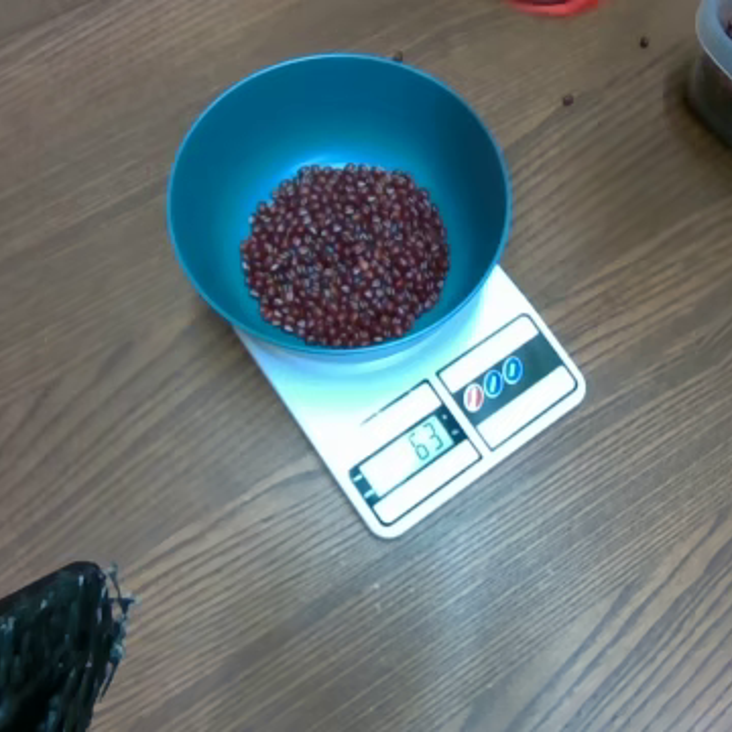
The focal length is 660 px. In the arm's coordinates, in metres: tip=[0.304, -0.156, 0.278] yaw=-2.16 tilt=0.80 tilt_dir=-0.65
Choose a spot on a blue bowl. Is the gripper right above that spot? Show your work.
Blue bowl: pixel (338, 108)
Spot straight below the gripper: (399, 602)
Gap right in the picture ≈ -0.045 m
Gap up in the picture ≈ 0.261 m
Picture right, in the arm's axes = (cos(yaw), sin(yaw)) = (cos(-2.16), sin(-2.16)) = (-0.556, -0.831)
Picture up, in the arm's axes = (-sin(yaw), cos(yaw)) = (0.831, -0.556)
Move = gap right * picture right + gap up * picture up = -0.045 * (-0.556, -0.831) + 0.261 * (0.831, -0.556) = (0.242, -0.108) m
Goal = tip + move = (0.304, -0.156) + (0.242, -0.108) = (0.546, -0.264) m
Distance to move = sqrt(0.242^2 + (-0.108)^2) = 0.265 m
Lined up (within 0.02 m)? 0.265 >= 0.02, so no
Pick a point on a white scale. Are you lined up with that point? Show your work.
White scale: pixel (415, 417)
Spot straight below the gripper: (399, 602)
Gap right in the picture ≈ 0.006 m
Gap up in the picture ≈ 0.099 m
Picture right, in the arm's axes = (cos(yaw), sin(yaw)) = (cos(-2.16), sin(-2.16)) = (-0.556, -0.831)
Picture up, in the arm's axes = (-sin(yaw), cos(yaw)) = (0.831, -0.556)
Move = gap right * picture right + gap up * picture up = 0.006 * (-0.556, -0.831) + 0.099 * (0.831, -0.556) = (0.079, -0.060) m
Goal = tip + move = (0.304, -0.156) + (0.079, -0.060) = (0.383, -0.216) m
Distance to move = sqrt(0.079^2 + (-0.060)^2) = 0.099 m
Lined up (within 0.02 m)? 0.099 >= 0.02, so no
